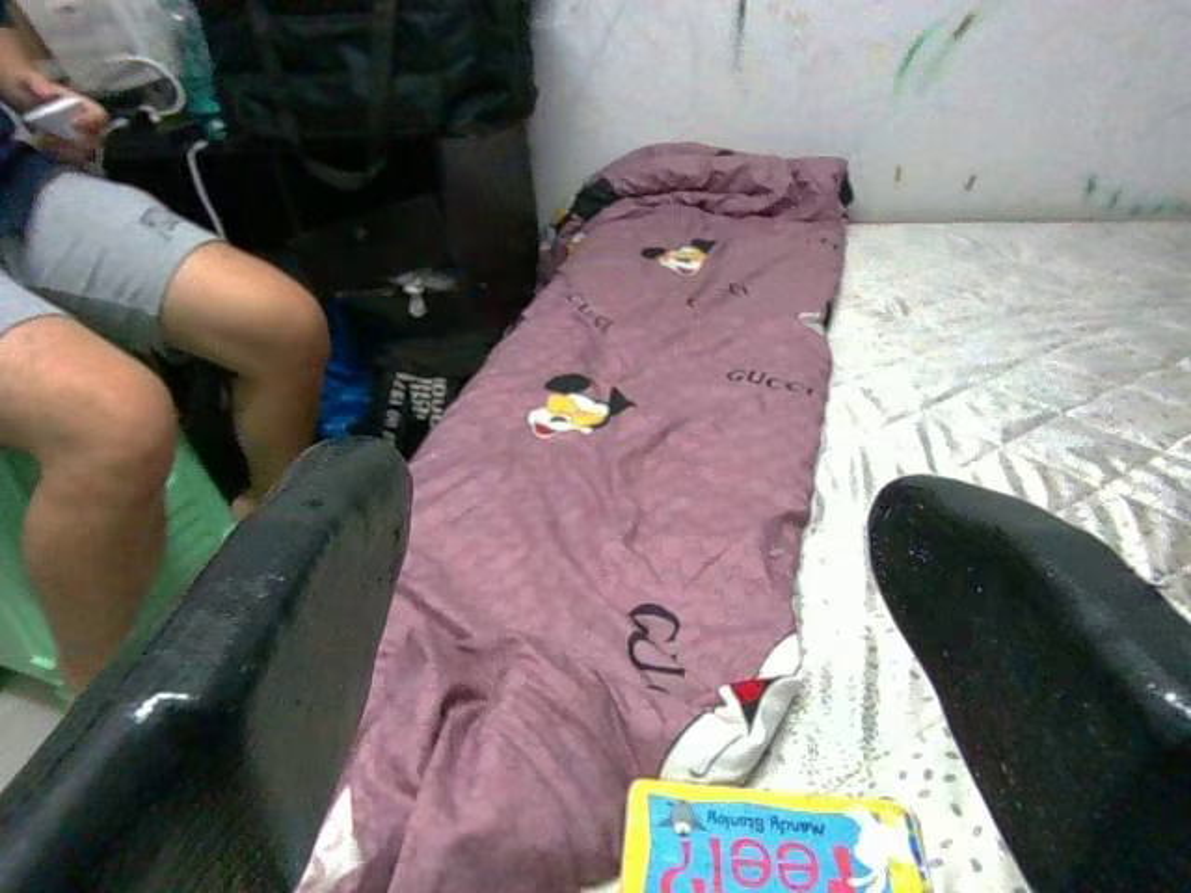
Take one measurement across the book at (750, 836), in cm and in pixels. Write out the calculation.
Real span ≈ 16.8 cm
Edge pixels: (624, 836), (920, 836)
Apparent span = 920 - 624 = 296 px
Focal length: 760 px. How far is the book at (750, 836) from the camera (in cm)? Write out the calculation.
Distance = focal length × real span / apparent span = 760 × 16.8 / 296 = 43.1 cm
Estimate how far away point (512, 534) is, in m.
0.661
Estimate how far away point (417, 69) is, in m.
1.022
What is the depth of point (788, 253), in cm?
116.4
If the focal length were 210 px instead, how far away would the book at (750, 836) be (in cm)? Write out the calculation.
Distance = focal length × real span / apparent span = 210 × 16.8 / 296 = 11.9 cm
